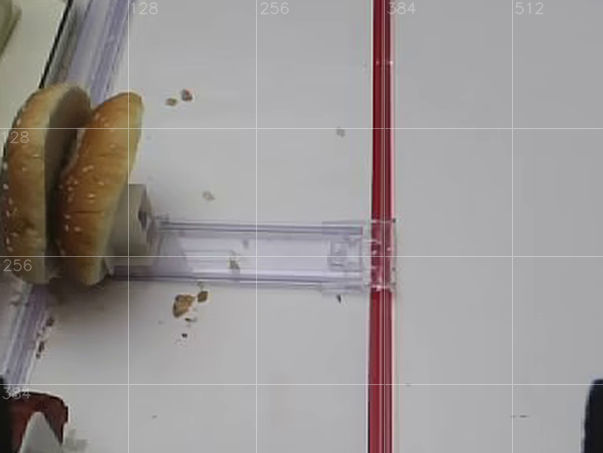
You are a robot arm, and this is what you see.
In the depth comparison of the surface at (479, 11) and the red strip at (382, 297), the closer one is the red strip at (382, 297).
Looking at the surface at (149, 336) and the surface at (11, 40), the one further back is the surface at (11, 40).
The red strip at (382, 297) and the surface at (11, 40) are 29cm apart.
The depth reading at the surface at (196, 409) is 36cm.
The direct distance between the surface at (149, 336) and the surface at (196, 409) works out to 4cm.
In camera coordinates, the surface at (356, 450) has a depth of 35cm.
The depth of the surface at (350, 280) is 39cm.
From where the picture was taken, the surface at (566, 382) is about 36cm away.
